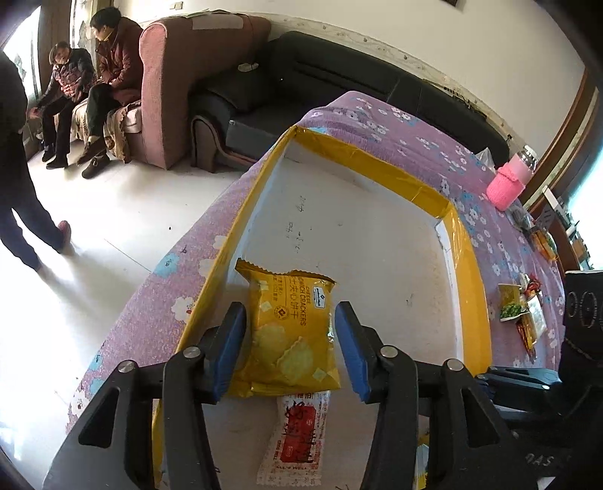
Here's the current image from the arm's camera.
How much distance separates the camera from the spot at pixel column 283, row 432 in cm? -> 9.6 centimeters
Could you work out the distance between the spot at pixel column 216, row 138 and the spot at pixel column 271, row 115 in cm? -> 31.8 centimeters
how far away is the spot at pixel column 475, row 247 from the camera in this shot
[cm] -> 27.2 centimeters
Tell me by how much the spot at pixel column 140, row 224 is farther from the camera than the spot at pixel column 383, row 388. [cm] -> 93.9 centimeters
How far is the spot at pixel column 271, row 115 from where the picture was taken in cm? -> 106.7 centimeters
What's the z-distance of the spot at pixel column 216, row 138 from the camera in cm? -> 110.2 centimeters
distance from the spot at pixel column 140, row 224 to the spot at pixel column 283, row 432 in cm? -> 119.9 centimeters
